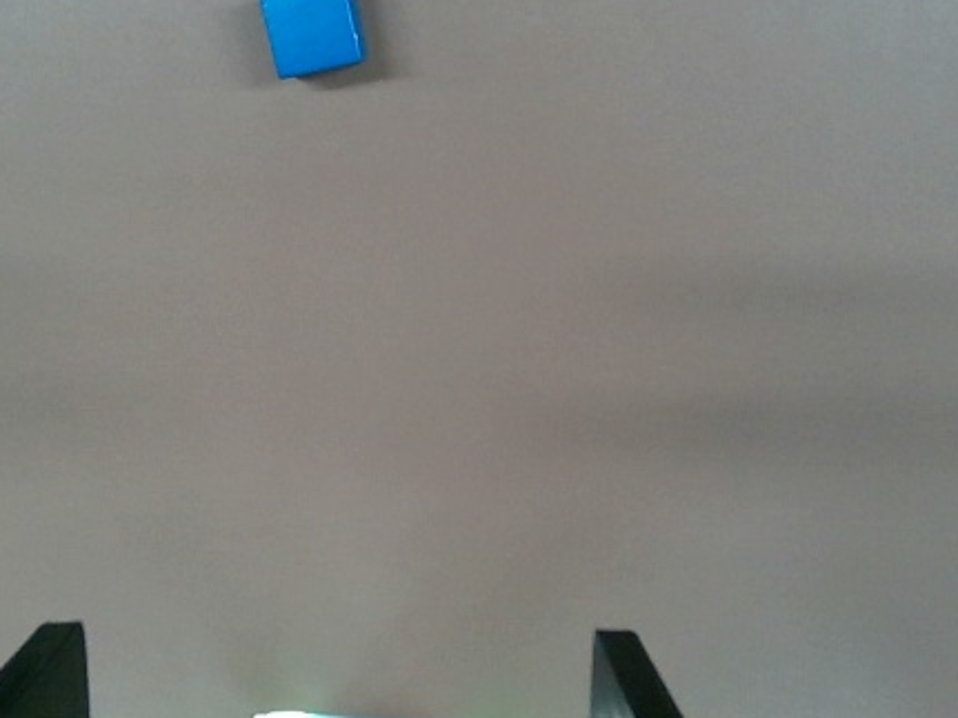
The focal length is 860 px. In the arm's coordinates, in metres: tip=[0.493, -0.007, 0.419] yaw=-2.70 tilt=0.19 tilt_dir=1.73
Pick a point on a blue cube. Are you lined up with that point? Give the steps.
Blue cube: at (314, 14)
Where the gripper would land: (415, 237)
Offset right in the picture ≈ -0.053 m
Offset up in the picture ≈ 0.137 m
Picture right, in the arm's axes = (cos(yaw), sin(yaw)) = (cos(-2.70), sin(-2.70)) = (-0.904, -0.427)
Picture up, in the arm's axes = (-sin(yaw), cos(yaw)) = (0.427, -0.904)
Move = offset right × picture right + offset up × picture up = -0.053 × (-0.904, -0.427) + 0.137 × (0.427, -0.904) = (0.106, -0.101) m
Target = tip + move = (0.493, -0.007) + (0.106, -0.101) = (0.599, -0.108) m
Length of the move = √(0.106² + (-0.101)²) = 0.146 m
Lined up (within 0.02 m)? 0.146 ≥ 0.02, so no
